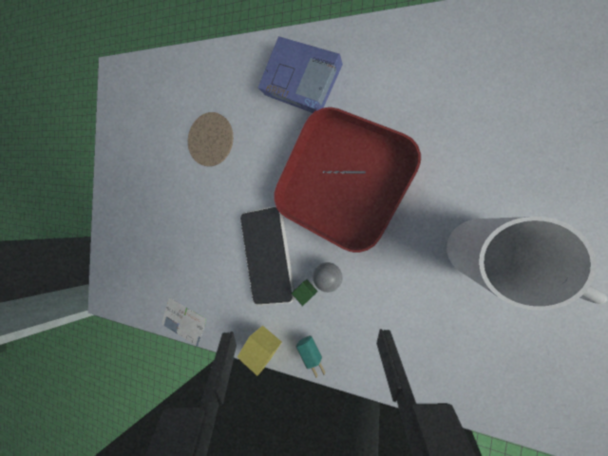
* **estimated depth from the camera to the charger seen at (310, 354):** 33.8 cm
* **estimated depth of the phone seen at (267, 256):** 37.2 cm
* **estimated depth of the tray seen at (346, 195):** 33.8 cm
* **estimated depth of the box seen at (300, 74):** 33.3 cm
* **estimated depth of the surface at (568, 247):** 19.6 cm
